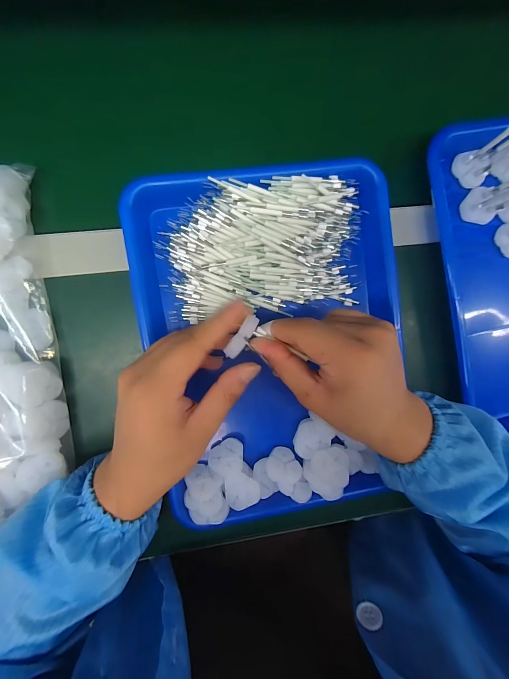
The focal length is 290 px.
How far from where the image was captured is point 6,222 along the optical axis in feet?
0.810

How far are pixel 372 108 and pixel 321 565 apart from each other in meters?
0.856

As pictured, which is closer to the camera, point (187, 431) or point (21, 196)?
point (187, 431)

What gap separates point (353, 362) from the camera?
0.587 feet

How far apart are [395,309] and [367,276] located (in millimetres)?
45

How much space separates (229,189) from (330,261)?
0.382 ft

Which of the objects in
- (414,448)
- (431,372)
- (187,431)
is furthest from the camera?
(431,372)

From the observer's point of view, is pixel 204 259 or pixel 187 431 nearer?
pixel 187 431

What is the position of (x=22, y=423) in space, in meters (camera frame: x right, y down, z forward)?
(-0.202, 0.073, 0.252)

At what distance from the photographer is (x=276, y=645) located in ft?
0.823

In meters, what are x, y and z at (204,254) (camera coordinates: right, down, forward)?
(-0.046, -0.079, 0.270)

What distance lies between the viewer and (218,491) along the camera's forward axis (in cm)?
28.3

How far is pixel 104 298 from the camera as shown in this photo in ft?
1.024

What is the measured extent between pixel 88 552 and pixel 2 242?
25.6 cm

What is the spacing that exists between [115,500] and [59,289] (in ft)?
0.650

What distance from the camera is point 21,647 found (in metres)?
0.212

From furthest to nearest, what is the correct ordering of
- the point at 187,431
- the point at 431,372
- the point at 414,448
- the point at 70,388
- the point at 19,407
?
the point at 431,372, the point at 70,388, the point at 19,407, the point at 414,448, the point at 187,431

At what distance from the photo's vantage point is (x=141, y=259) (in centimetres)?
26.3

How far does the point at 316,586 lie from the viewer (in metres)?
0.280

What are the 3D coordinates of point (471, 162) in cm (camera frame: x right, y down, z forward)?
(22.4, -18.3, 29.9)

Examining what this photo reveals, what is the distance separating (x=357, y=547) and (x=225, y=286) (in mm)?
299

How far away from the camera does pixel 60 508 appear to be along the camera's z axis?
214 millimetres
